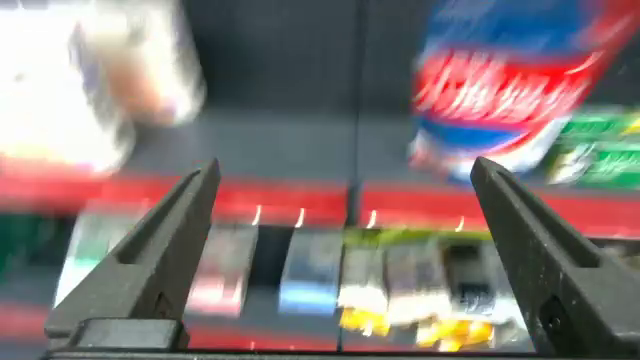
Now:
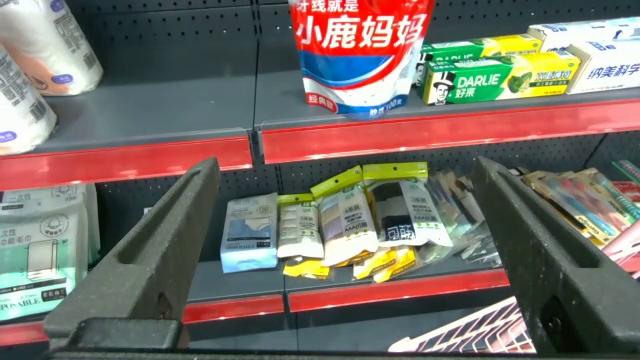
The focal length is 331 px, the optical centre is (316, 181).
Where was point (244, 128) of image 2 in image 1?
[343, 185]
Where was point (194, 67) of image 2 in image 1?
[290, 107]
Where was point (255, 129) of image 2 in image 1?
[354, 188]
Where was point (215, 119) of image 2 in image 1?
[312, 170]
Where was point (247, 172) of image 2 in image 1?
hidden
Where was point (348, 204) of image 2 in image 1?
[420, 259]
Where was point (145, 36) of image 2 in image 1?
[245, 71]
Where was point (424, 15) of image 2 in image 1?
[573, 93]
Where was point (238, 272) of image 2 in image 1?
[294, 312]
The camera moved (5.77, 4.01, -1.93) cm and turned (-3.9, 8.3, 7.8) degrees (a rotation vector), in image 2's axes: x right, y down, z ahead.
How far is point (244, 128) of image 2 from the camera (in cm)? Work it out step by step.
Same point in image 1: (343, 185)
Lens distortion: small
Corrected for the turn = (343, 185) rotated by (3.9, -8.3, -7.8) degrees = (294, 162)
Parallax in x = 294 - 244 = 50 px
Pixels from centre = 294 - 316 = -22 px
Depth = (focal length * move right - pixels from centre * move ahead) / parallax = (331 * 5.77 - (-22) * (-1.93)) / 50 = (1909.87 - 42.46) / 50 = 1867.41 / 50 = 37.3 cm
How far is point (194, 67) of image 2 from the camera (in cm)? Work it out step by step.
Same point in image 1: (290, 107)
Lens distortion: small
Corrected for the turn = (290, 107) rotated by (3.9, -8.3, -7.8) degrees = (228, 89)
Parallax in x = 228 - 194 = 34 px
Pixels from centre = 228 - 316 = -88 px
Depth = (focal length * move right - pixels from centre * move ahead) / parallax = (331 * 5.77 - (-88) * (-1.93)) / 34 = (1909.87 - 169.84) / 34 = 1740.03 / 34 = 51.2 cm
